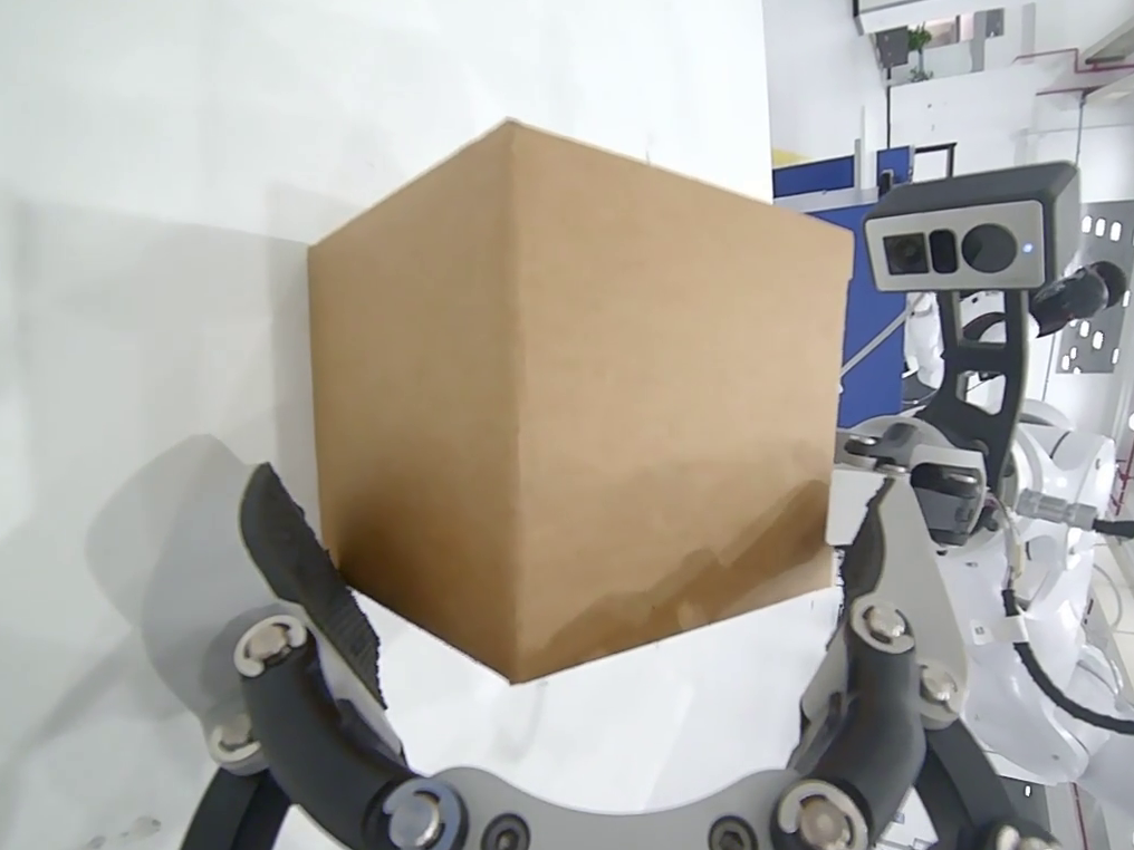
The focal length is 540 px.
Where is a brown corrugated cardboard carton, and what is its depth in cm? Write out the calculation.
Location: (579, 360)
Endpoints: (553, 671), (587, 147)
Span in pixels = sqrt((587 - 553)^2 + (671 - 147)^2) = 525 px
Real span ≈ 8.5 cm
Distance = focal length * real span / span in pixels = 540 * 8.5 / 525 = 8.7 cm
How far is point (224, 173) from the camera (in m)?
0.105
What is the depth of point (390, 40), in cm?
13.8
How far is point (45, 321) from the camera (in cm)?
8.2
